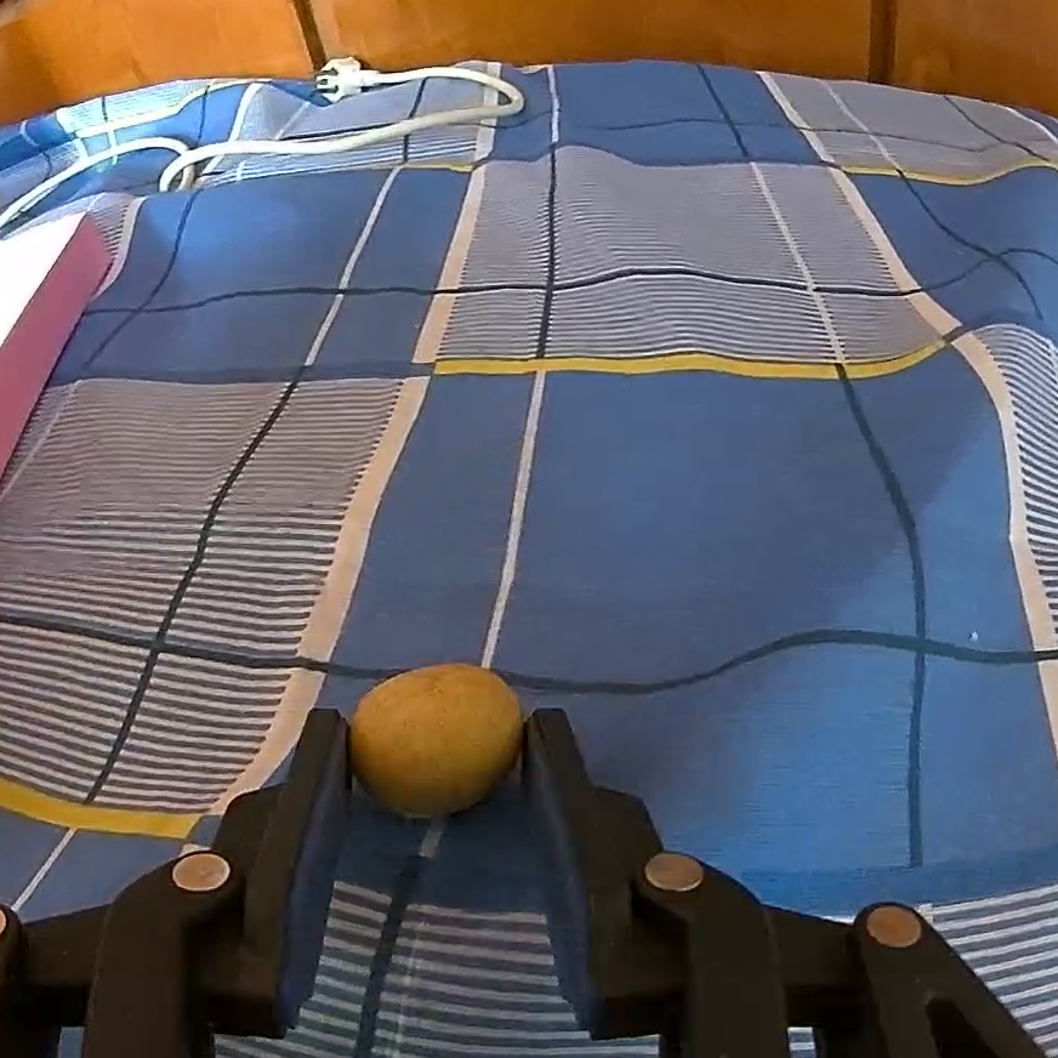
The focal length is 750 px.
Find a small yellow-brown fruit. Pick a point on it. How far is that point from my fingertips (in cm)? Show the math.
Where the fingertips would meet: pixel (441, 736), depth ≈ 12.9 cm
Small yellow-brown fruit: pixel (433, 737), depth ≈ 11.2 cm
Forward = object depth - fingertip depth = 11.2 - 12.9 = -1.7 cm
Right of the fingertips ≈ -0.1 cm
Down from the fingertips ≈ -0.5 cm
Total distance = √(forward² + right² + down²) = √((-1.7)² + (-0.1)² + (-0.5)²) = 1.8 cm
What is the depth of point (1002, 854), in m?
0.098
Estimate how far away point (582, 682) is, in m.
0.146
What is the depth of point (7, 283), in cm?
32.0
